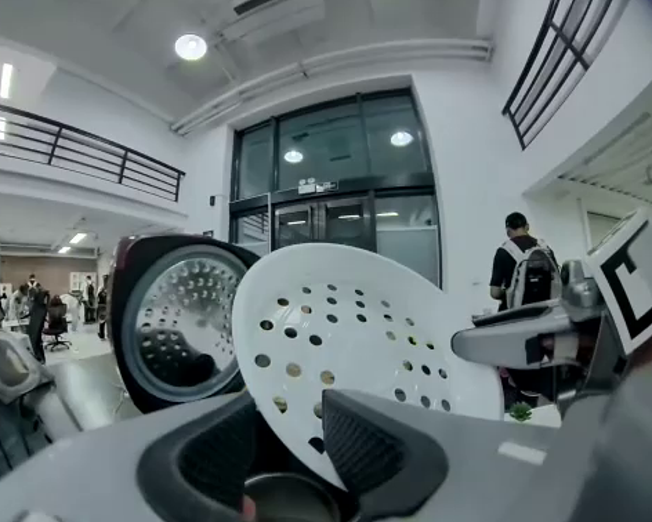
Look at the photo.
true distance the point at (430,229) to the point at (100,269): 384.3 in
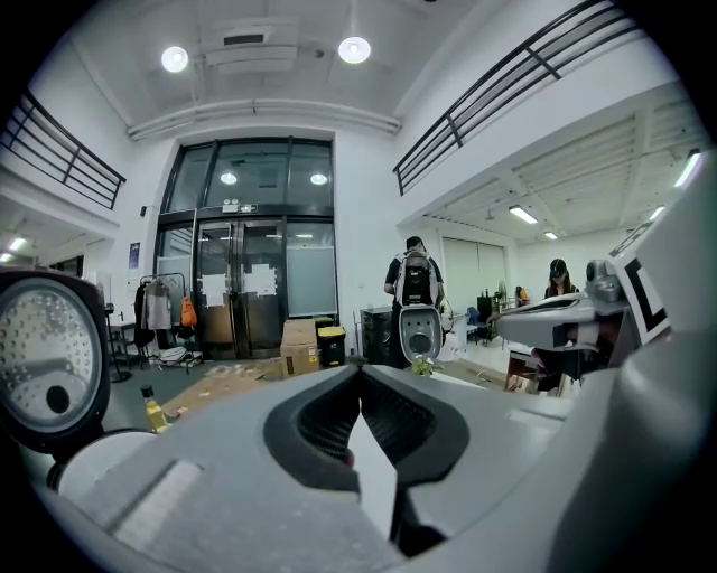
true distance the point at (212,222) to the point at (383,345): 137.1 in
